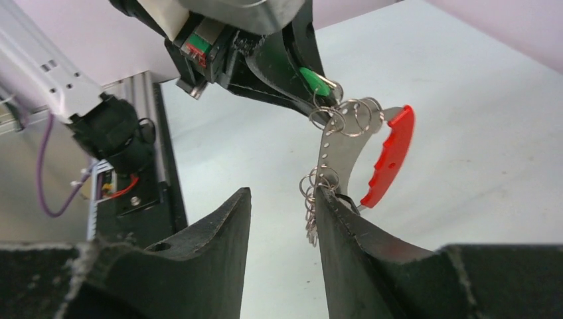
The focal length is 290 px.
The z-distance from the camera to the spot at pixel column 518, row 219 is 14.4 inches.
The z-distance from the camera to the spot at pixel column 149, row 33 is 25.6 inches.
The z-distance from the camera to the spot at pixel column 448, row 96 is 20.3 inches.
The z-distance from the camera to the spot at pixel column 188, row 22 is 4.0 inches.
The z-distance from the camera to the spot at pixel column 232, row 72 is 5.9 inches.
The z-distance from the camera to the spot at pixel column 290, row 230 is 15.9 inches.
